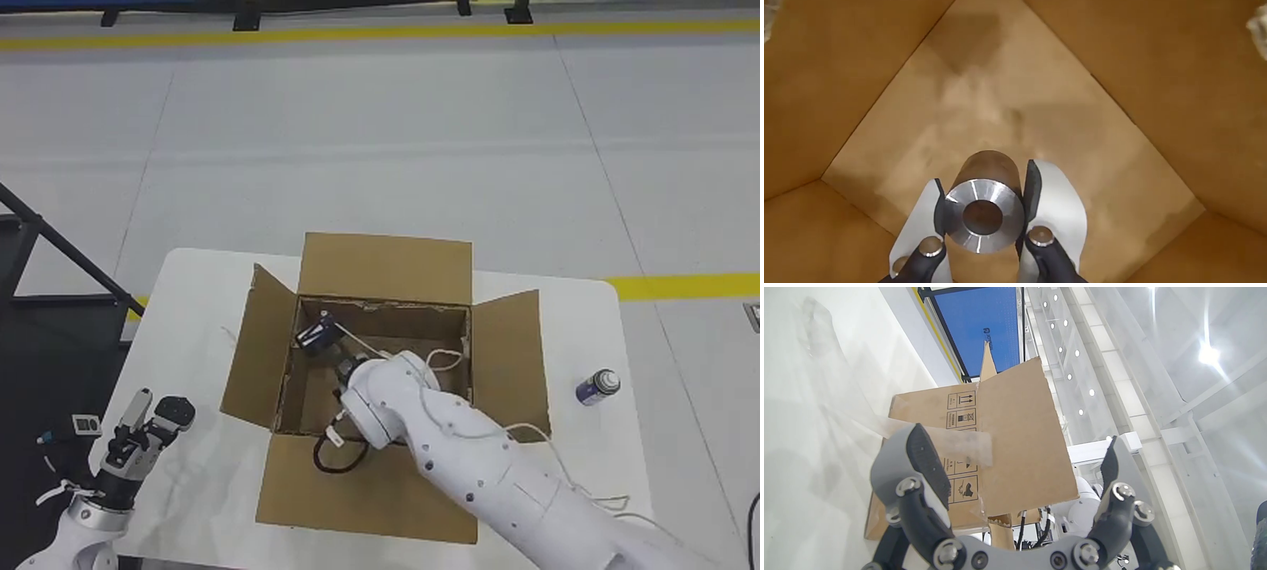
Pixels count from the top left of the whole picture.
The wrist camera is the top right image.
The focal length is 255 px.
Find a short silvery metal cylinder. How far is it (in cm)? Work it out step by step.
Pixel: (982, 215)
Edges: (946, 201), (1021, 201)
Apparent span = 1021 - 946 = 75 px
Physical span ~ 3.3 cm
Depth = focal length * physical span / apparent span = 255 * 3.3 / 75 = 11.2 cm
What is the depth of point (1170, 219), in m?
0.240
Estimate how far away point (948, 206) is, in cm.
11.2
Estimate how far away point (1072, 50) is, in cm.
19.4
